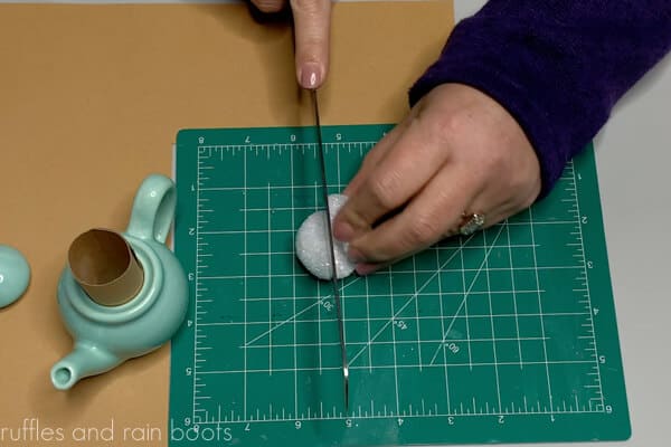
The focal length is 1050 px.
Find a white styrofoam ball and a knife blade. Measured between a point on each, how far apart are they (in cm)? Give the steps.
White styrofoam ball: pixel (320, 244), depth ≈ 55.4 cm
Knife blade: pixel (330, 246), depth ≈ 54.2 cm
Gap in the image plane ≈ 0.5 cm
Depth gap = 55.4 − 54.2 = 1.2 cm
Distance = √(gap in the image plane² + depth gap²) = √(0.5² + 1.2²) = 1.3 cm
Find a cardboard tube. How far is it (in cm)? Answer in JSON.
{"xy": [105, 267], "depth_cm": 49.6}
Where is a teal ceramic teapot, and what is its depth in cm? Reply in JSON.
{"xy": [125, 291], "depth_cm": 49.5}
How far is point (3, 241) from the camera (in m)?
0.567
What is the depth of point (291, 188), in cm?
58.0
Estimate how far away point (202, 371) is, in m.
0.551
